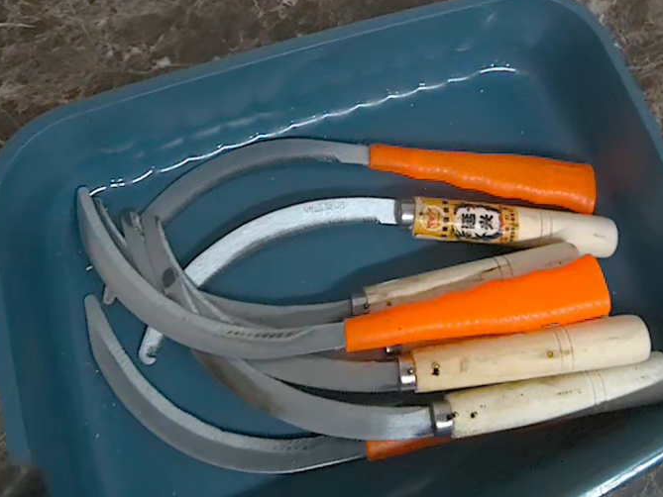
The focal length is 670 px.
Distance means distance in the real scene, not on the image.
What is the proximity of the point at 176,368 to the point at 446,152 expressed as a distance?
191 millimetres

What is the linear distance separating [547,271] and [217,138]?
7.94 inches

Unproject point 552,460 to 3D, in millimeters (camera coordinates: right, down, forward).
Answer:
(118, 102, 369)

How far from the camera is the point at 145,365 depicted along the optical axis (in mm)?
378

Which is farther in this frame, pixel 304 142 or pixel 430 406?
pixel 304 142

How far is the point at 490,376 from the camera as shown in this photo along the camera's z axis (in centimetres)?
35.7

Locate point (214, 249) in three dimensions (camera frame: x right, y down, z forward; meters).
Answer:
(-0.064, -0.002, 0.384)

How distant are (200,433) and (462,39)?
25.6 centimetres

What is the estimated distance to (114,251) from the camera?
37.3 centimetres

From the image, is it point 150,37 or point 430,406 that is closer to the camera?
point 430,406

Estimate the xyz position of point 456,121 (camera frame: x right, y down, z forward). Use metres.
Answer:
(0.082, -0.079, 0.421)

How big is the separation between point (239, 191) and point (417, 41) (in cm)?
13.5

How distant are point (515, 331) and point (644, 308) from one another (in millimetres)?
101

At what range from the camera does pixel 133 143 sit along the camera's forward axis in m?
0.368

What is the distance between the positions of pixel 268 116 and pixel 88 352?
0.153m

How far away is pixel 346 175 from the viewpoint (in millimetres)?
408

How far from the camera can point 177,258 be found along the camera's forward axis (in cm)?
38.8

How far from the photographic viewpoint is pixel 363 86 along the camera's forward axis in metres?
0.403

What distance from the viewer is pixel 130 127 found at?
1.165ft

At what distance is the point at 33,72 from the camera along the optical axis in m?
0.402
